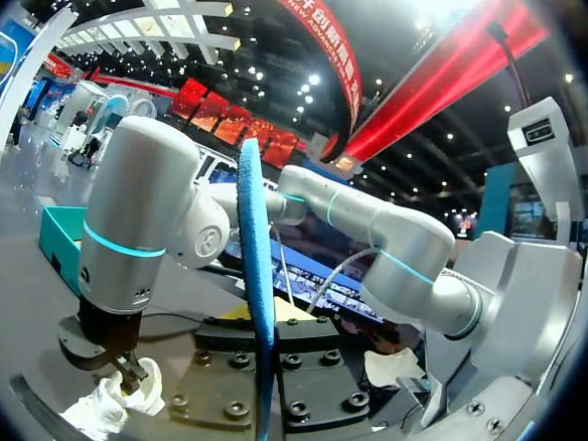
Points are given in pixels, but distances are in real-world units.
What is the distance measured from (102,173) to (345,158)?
7246mm

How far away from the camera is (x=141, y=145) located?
0.127 meters

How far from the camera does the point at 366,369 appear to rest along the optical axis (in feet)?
4.788

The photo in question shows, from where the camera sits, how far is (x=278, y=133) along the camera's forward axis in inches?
261.77

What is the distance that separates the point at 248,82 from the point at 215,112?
1.463 m

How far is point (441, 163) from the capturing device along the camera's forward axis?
5.012m

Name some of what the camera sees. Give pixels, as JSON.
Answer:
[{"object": "insole", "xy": [256, 283]}]

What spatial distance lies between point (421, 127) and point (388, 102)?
121.2cm

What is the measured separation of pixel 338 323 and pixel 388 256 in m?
3.250

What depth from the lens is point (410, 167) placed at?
5.999 meters

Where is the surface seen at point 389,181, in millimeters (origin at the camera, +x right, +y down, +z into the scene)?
(3490, -1400, 7165)

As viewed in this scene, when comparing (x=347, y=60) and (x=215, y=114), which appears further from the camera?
(x=215, y=114)

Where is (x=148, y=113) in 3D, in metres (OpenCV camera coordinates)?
(-3.389, -2.578, 3.713)

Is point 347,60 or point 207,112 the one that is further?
point 207,112

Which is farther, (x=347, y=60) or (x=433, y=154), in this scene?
(x=433, y=154)

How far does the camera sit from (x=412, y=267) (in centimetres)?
29.4

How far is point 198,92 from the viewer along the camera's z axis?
562.7 cm

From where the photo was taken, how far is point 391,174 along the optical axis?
6805 mm
